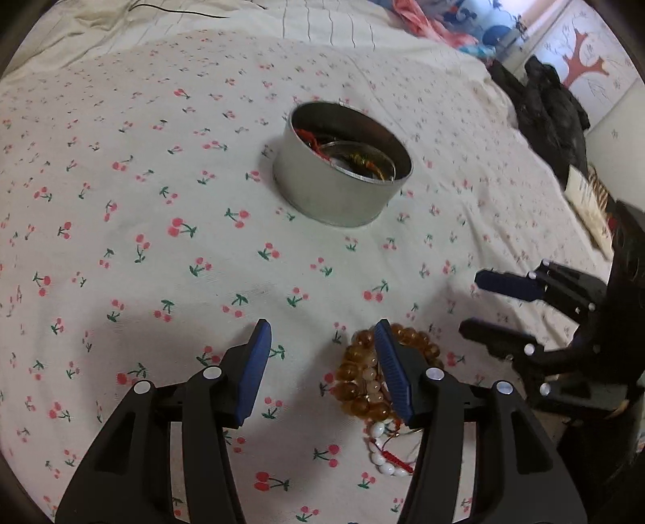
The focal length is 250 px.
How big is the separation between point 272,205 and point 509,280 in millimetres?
180

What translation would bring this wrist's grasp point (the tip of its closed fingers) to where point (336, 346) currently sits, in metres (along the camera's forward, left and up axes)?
(0.009, -0.010, -0.014)

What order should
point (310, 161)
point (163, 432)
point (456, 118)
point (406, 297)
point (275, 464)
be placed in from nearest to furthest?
point (163, 432) < point (275, 464) < point (310, 161) < point (406, 297) < point (456, 118)

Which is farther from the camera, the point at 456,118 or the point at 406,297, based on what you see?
the point at 456,118

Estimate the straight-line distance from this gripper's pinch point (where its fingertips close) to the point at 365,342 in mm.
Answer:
32

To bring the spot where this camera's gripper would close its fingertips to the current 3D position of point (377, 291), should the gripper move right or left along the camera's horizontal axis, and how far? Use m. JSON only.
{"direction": "right", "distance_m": 0.037}

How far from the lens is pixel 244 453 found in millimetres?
96

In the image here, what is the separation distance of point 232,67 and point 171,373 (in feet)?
1.061

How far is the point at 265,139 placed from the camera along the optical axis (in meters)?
0.190

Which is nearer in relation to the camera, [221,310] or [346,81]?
[221,310]

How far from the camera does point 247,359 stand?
86mm

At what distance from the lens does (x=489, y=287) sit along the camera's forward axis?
0.517 feet

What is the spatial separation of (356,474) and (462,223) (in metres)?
0.228

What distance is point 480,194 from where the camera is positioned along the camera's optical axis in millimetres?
263

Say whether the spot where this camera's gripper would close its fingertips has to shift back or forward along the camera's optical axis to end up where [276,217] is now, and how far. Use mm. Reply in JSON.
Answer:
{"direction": "forward", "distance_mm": 29}

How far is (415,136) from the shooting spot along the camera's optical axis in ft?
0.871

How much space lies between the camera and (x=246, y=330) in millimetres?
126

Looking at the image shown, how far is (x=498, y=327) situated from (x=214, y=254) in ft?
0.579

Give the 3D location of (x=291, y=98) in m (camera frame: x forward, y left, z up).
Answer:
(0.230, 0.033, 0.180)

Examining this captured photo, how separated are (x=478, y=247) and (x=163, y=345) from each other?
269mm

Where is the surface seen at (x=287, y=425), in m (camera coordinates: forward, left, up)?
(0.112, 0.018, -0.087)

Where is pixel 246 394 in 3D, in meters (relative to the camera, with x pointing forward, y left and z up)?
(0.074, 0.026, -0.045)

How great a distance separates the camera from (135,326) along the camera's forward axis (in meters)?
0.104

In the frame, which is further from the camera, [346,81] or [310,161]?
[346,81]

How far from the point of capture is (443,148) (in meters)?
0.276

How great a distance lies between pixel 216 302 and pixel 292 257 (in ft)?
0.173

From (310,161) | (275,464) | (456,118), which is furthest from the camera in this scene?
(456,118)
